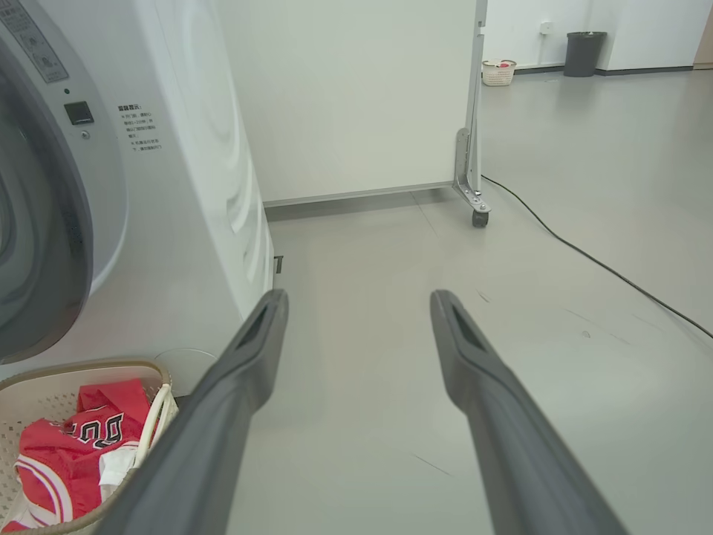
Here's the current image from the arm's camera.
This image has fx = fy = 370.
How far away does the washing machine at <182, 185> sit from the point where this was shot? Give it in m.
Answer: around 0.397 m
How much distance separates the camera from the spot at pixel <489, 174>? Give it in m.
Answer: around 1.390 m
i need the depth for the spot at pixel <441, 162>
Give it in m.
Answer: around 1.101 m
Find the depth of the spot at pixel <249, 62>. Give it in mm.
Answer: around 895 mm
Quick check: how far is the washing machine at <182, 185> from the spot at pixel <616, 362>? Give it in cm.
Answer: around 72.2 cm
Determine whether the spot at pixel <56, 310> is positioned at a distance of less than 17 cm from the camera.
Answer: no
